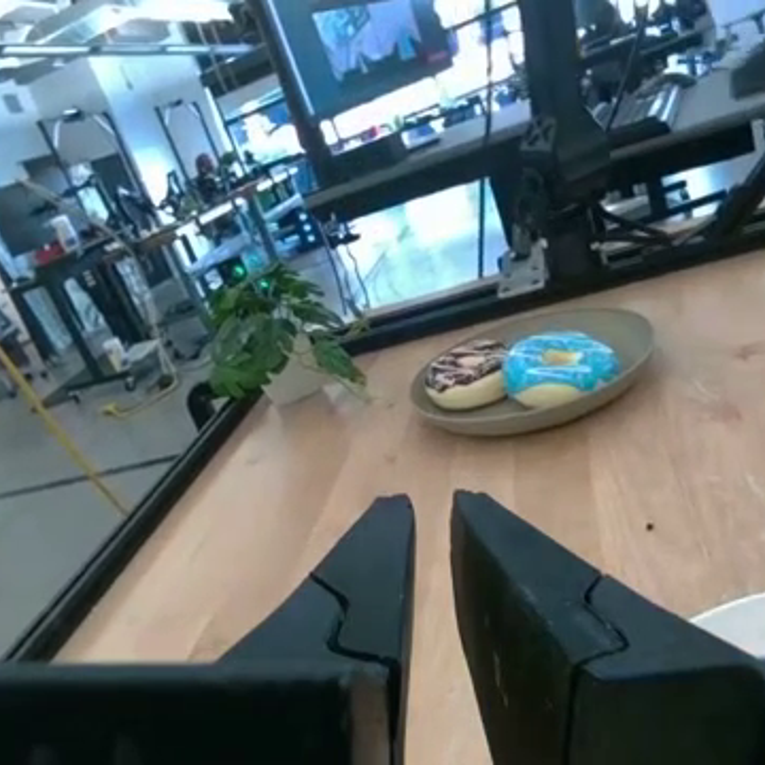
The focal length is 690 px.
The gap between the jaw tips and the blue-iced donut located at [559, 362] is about 411 mm.
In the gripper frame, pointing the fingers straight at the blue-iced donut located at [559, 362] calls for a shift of 132 mm right and 96 mm down.
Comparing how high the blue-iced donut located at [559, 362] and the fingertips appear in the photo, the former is higher.
